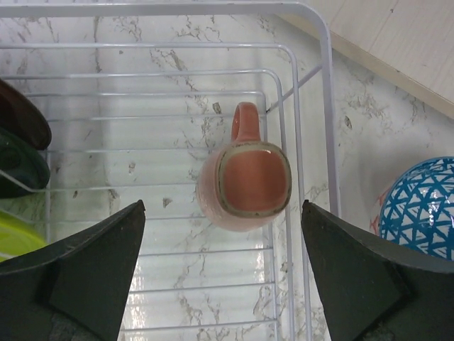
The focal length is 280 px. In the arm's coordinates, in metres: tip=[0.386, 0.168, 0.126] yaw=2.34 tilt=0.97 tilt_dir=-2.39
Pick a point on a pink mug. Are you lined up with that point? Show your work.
Pink mug: pixel (245, 177)
Where the gripper would land if lowered straight down: (221, 209)
Error right in the picture ≈ 0.014 m
Error up in the picture ≈ 0.017 m
Picture right, in the arm's axes = (cos(yaw), sin(yaw)) = (cos(2.34), sin(2.34)) = (-0.696, 0.718)
Picture up, in the arm's axes = (-sin(yaw), cos(yaw)) = (-0.718, -0.696)
Move = error right × picture right + error up × picture up = 0.014 × (-0.696, 0.718) + 0.017 × (-0.718, -0.696) = (-0.022, -0.002) m
Target = tip + move = (0.386, 0.168) + (-0.022, -0.002) = (0.364, 0.166) m
Length of the move = √((-0.022)² + (-0.002)²) = 0.022 m
Lined up (within 0.02 m)? 0.022 ≥ 0.02, so no
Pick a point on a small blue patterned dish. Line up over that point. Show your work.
Small blue patterned dish: pixel (422, 206)
Where the gripper would land if lowered straight down: (221, 209)
Error right in the picture ≈ 0.188 m
Error up in the picture ≈ -0.001 m
Picture right, in the arm's axes = (cos(yaw), sin(yaw)) = (cos(2.34), sin(2.34)) = (-0.696, 0.718)
Picture up, in the arm's axes = (-sin(yaw), cos(yaw)) = (-0.718, -0.696)
Move = error right × picture right + error up × picture up = 0.188 × (-0.696, 0.718) + (-0.001) × (-0.718, -0.696) = (-0.130, 0.136) m
Target = tip + move = (0.386, 0.168) + (-0.130, 0.136) = (0.256, 0.304) m
Length of the move = √((-0.130)² + 0.136²) = 0.188 m
Lined up already (within 0.02 m)? 0.188 ≥ 0.02, so no
